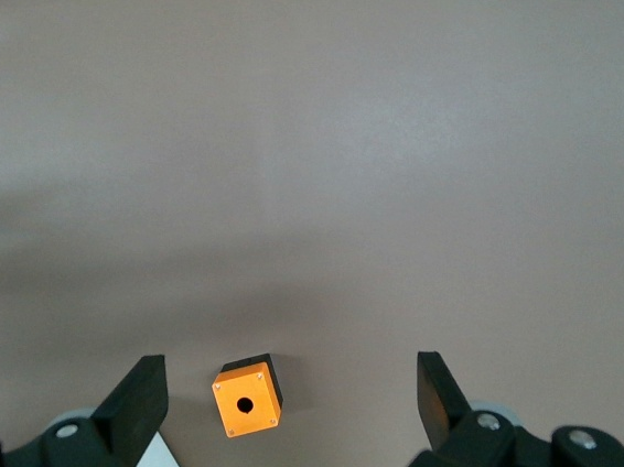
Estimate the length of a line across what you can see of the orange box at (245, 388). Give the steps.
True size: about 9.4 cm
Opposite edges: (238, 361), (257, 429)
Apparent size = sqrt((257 - 238)^2 + (429 - 361)^2) = 71 px
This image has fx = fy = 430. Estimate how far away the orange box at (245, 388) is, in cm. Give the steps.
Distance = focal length * true size / apparent size = 430 * 9.4 / 71 = 56.9 cm
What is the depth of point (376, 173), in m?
0.60
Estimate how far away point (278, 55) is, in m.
0.59
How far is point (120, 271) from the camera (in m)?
0.63
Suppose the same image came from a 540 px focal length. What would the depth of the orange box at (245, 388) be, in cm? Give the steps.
Distance = focal length * true size / apparent size = 540 * 9.4 / 71 = 71.5 cm
